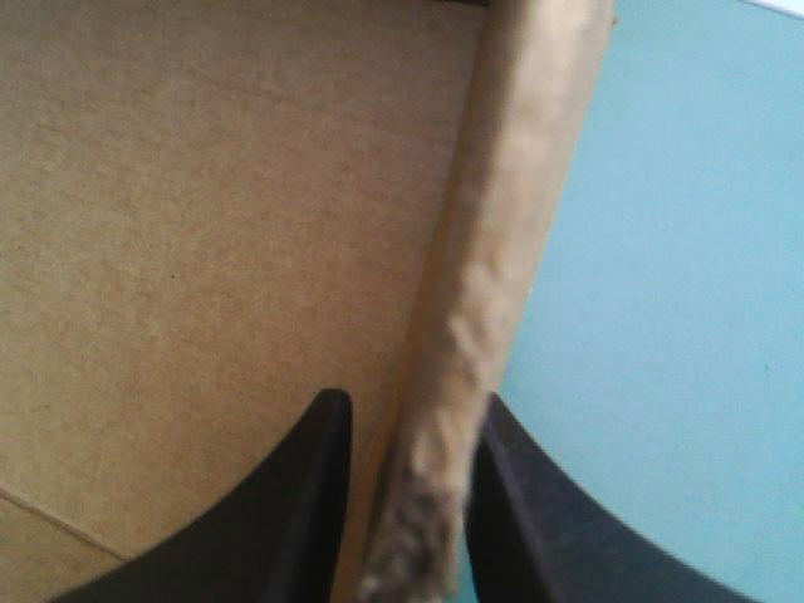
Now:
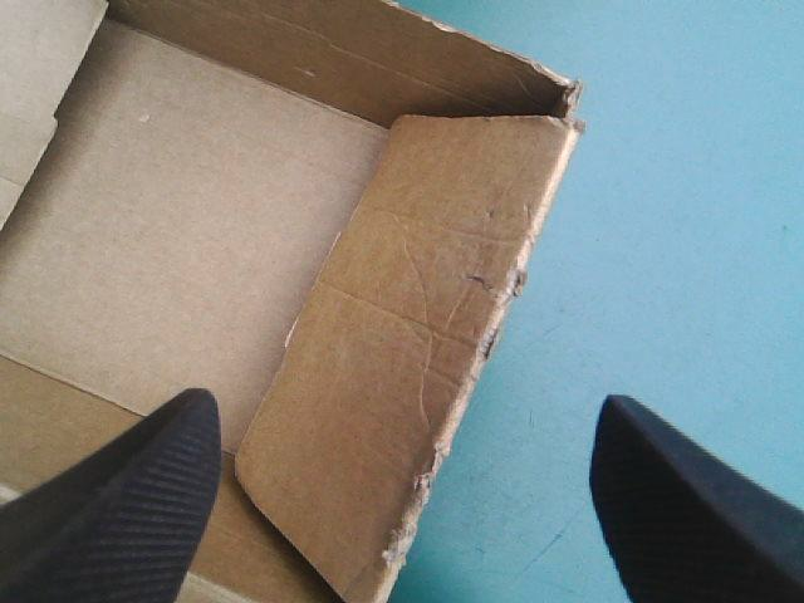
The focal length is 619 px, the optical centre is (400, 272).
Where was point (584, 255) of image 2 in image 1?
[579, 417]
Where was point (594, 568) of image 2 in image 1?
out of view
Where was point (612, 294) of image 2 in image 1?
[613, 455]
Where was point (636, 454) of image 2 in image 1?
on the gripper
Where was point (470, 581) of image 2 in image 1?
out of view
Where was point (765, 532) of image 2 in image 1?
on the gripper
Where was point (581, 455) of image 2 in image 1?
out of view
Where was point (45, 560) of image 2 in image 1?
on the gripper
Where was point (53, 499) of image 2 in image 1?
on the gripper
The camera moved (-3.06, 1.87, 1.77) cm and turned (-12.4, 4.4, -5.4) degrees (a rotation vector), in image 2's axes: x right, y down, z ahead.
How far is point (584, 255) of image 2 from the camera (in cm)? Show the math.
Match in image 1: (579, 417)
Lens distortion: small
Corrected for the turn = (579, 417) rotated by (12.4, -4.4, 5.4) degrees = (517, 292)
Shift in x = 517 − 584 = -67 px
Pixels from centre = 517 − 400 = 117 px
Depth = (focal length × move right − pixels from centre × move ahead) / shift = (619 × (-3.06) − 117 × 1.77) / (-67) = (-1894.14 − 207.09) / (-67) = -2101.23 / (-67) = 31.4 cm
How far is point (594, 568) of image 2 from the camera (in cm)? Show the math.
Match in image 1: out of view, so can't triangulate
Depth by eye ≈ 29.8 cm
